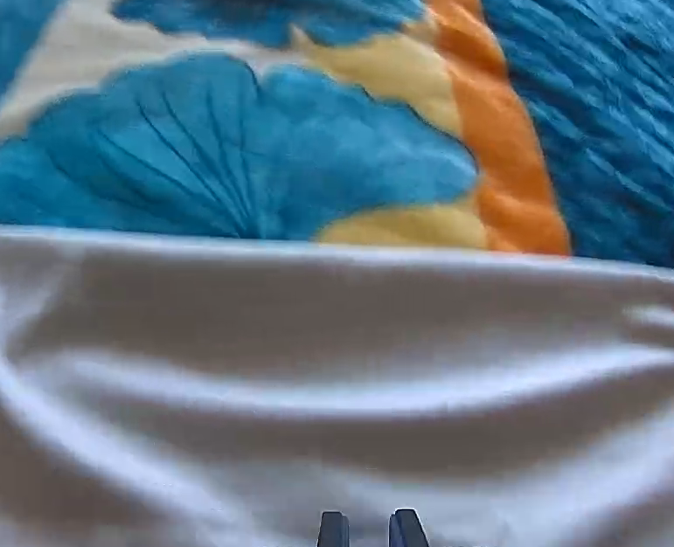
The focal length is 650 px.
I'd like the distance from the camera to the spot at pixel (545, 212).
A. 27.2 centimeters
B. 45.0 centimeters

A. 27.2 centimeters

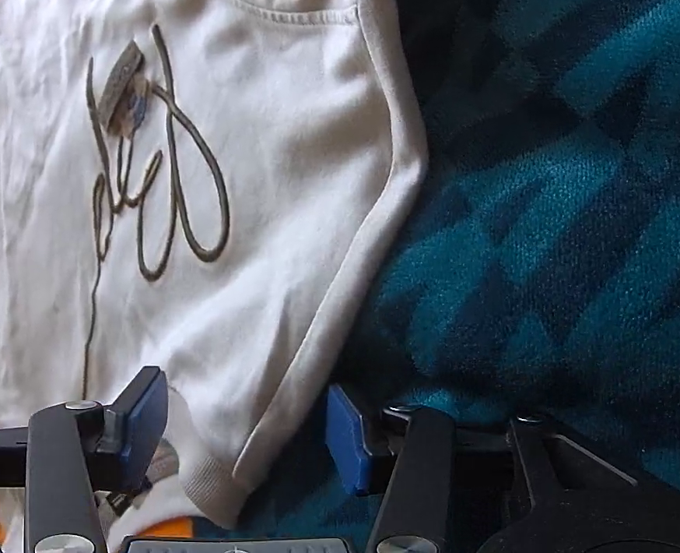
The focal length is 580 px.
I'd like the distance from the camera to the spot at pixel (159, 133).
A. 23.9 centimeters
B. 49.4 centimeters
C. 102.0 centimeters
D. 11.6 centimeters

A. 23.9 centimeters

